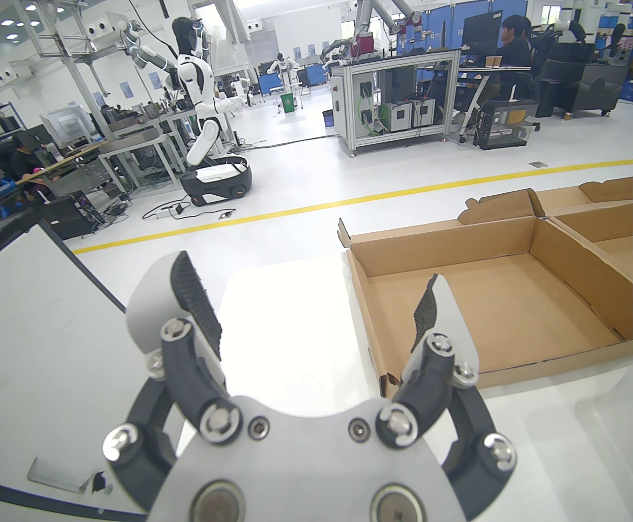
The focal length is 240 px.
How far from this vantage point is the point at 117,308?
0.513 meters

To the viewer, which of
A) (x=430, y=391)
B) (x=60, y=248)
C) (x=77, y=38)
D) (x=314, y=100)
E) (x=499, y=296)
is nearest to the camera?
(x=430, y=391)

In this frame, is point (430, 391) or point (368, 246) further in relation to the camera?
point (368, 246)

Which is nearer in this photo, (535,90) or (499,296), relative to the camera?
(499,296)

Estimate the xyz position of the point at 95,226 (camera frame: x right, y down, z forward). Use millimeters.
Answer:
(-2436, -439, 2587)

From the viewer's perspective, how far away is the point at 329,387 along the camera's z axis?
0.964 ft

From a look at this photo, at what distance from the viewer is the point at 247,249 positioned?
1.767m

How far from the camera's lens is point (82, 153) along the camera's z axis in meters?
2.684

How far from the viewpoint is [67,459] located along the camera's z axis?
341mm

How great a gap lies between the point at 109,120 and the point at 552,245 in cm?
481.6

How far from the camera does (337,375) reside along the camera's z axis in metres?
0.304

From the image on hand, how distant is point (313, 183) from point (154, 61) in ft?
7.336

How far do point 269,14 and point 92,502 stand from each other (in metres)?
6.933

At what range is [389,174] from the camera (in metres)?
2.293

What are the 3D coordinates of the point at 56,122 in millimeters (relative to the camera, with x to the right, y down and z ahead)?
(-3028, -1708, 2549)

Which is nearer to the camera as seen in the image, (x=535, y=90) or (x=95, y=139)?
(x=535, y=90)

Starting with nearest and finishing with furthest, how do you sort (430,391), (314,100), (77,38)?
(430,391)
(77,38)
(314,100)

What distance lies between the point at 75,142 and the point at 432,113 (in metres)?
4.426

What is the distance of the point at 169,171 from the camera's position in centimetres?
304.7

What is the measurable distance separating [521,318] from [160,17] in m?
5.970

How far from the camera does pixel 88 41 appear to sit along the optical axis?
279.4 cm

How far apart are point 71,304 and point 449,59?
11.385 feet

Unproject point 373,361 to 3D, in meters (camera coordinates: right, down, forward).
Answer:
(0.067, 0.101, 0.245)
